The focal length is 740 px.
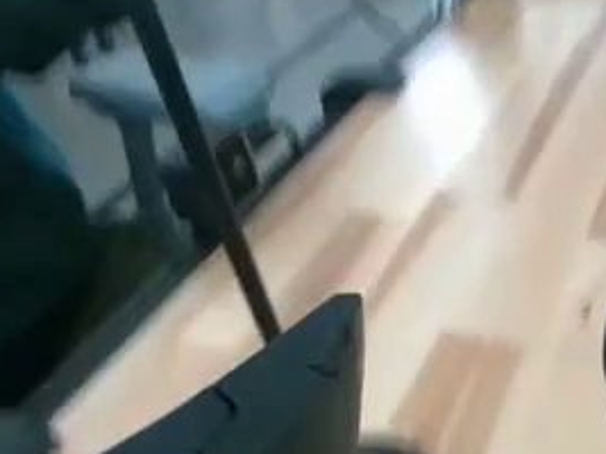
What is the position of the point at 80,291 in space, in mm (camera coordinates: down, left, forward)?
(55, 187, 672)

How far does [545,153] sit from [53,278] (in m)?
0.44

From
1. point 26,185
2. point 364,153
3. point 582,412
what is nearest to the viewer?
point 582,412

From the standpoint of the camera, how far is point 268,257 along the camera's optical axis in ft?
1.23

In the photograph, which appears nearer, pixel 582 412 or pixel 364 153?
pixel 582 412

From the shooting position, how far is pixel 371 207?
388 millimetres

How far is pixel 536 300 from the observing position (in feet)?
0.98

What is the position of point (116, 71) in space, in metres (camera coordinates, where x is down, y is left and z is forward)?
(-0.165, 0.192, 0.808)

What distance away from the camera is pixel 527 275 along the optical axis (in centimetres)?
31.3

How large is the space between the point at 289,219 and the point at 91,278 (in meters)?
0.34

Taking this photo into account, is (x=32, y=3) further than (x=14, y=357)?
Yes

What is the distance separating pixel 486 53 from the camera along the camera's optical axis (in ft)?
1.68

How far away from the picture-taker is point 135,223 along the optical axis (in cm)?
75.6

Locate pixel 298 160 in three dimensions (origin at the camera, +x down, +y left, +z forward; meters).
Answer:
(-0.040, 0.001, 0.447)

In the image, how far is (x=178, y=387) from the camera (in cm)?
31.9

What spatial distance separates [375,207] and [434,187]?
0.111ft

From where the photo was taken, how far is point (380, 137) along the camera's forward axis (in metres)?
0.45

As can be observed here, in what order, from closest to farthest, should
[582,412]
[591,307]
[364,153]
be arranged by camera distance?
[582,412]
[591,307]
[364,153]

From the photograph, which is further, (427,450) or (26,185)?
(26,185)

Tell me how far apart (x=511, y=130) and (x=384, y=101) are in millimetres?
103

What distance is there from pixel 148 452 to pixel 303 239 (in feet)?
1.04

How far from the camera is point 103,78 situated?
80.6cm

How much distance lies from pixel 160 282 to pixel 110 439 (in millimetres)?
94
